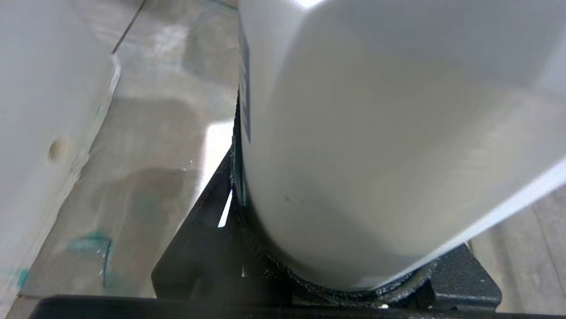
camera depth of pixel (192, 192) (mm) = 279
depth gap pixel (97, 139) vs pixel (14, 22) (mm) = 106
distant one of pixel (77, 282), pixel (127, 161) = pixel (127, 161)
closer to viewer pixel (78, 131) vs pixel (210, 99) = pixel (78, 131)
